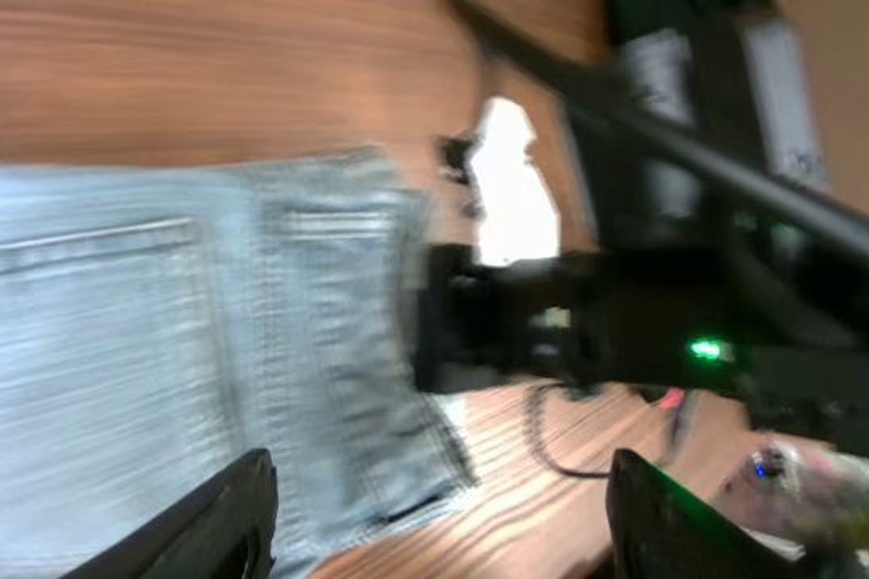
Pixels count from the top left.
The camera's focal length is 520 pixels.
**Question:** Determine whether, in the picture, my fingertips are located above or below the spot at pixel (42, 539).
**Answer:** Above.

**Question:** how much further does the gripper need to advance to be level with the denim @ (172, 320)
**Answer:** Around 5.9 in.

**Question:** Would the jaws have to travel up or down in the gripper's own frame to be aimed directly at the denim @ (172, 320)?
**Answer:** Down.

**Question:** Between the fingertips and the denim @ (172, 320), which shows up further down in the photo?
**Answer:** The fingertips.

